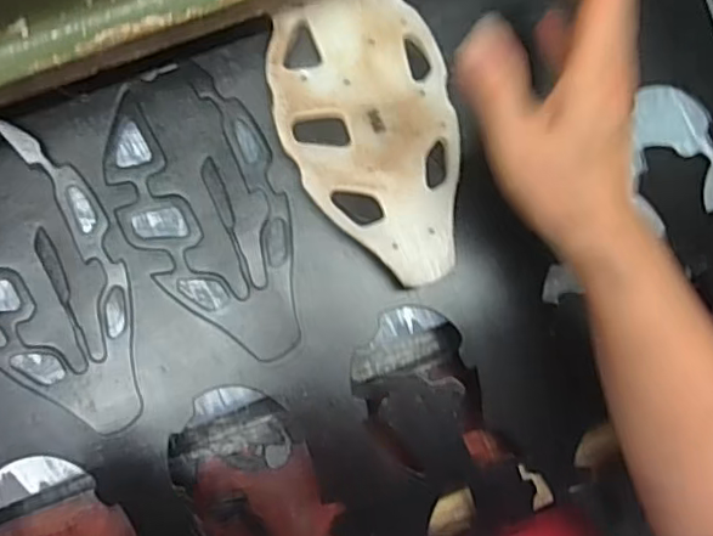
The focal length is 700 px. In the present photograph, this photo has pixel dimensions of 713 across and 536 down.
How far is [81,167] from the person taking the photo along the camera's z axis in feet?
1.332

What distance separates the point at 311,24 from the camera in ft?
1.337

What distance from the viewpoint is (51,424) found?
1.290ft

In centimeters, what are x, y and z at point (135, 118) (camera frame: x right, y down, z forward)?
(-12.7, -8.6, 41.1)

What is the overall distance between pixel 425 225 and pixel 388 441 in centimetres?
13.2

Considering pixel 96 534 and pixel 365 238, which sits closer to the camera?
pixel 365 238

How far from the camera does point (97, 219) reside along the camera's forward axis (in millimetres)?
405

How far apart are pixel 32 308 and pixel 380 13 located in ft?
0.850

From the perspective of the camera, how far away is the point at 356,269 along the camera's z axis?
1.379 ft

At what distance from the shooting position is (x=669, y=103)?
17.74 inches

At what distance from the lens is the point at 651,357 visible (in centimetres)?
34.5

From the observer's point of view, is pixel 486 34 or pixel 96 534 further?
pixel 96 534

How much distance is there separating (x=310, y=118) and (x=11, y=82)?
15.1 cm

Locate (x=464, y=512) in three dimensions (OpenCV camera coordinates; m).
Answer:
(0.070, 0.158, 0.441)

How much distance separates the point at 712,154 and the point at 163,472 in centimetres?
39.2

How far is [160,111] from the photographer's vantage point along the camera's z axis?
41.3cm

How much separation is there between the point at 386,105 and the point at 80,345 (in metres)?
0.221

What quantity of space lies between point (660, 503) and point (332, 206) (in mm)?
244

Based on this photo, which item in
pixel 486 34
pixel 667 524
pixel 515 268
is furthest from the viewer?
pixel 515 268

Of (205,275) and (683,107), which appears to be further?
(683,107)

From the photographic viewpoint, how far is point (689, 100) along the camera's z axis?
0.454 meters

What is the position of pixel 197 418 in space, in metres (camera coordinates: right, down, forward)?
(-0.093, 0.088, 0.404)

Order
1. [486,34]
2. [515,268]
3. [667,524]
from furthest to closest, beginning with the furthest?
[515,268] → [667,524] → [486,34]
